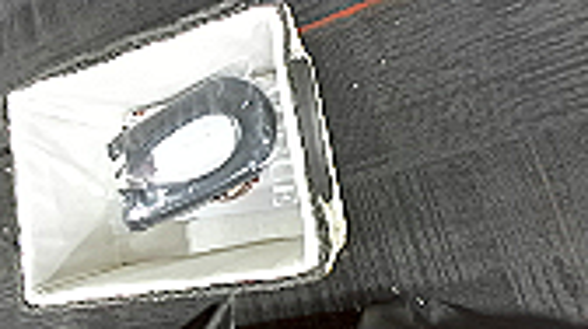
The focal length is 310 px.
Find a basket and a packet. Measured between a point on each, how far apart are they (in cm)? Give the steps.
Basket: at (75, 148), depth ≈ 44.7 cm
Packet: at (197, 145), depth ≈ 42.9 cm
Difference across the image ≈ 18.6 cm
Depth difference = 44.7 − 42.9 = 1.8 cm
Distance = √(difference across the image² + depth difference²) = √(18.6² + 1.8²) = 18.7 cm
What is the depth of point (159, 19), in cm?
54.9
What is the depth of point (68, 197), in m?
0.43
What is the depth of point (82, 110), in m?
0.46
